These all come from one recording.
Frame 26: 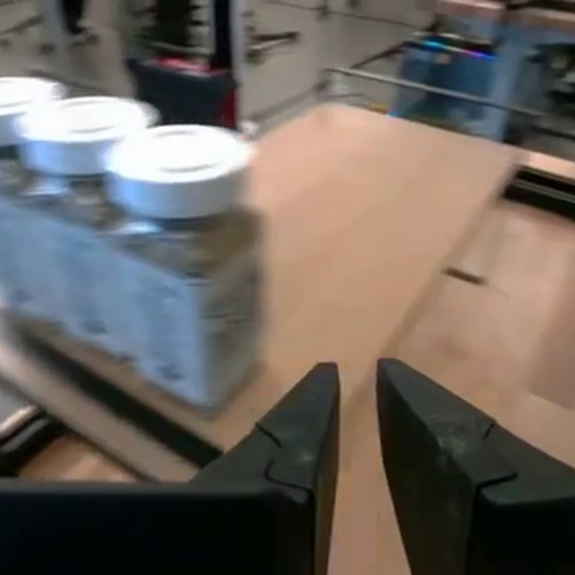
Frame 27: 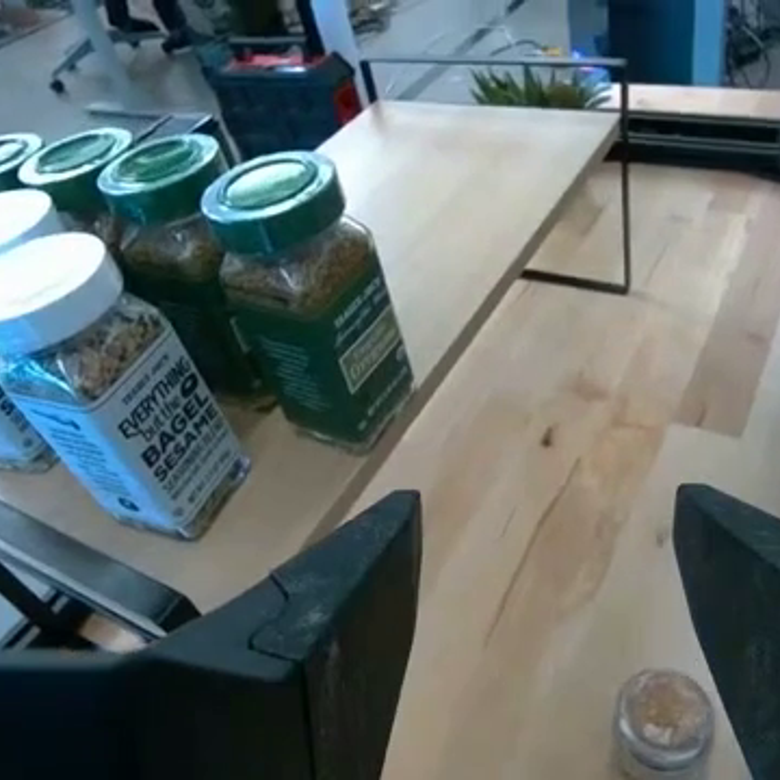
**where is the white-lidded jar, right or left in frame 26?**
left

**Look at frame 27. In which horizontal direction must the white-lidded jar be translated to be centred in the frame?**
right

